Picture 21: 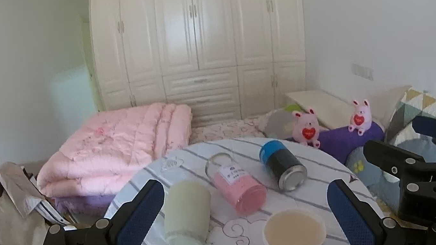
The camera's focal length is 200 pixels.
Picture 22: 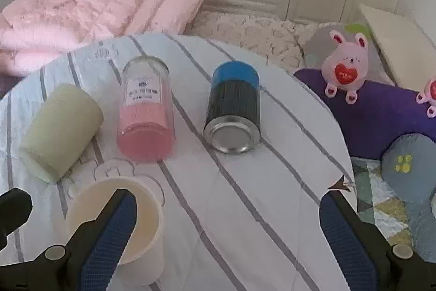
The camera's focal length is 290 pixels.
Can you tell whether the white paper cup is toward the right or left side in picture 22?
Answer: left
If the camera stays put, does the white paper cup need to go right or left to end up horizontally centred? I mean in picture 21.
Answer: left
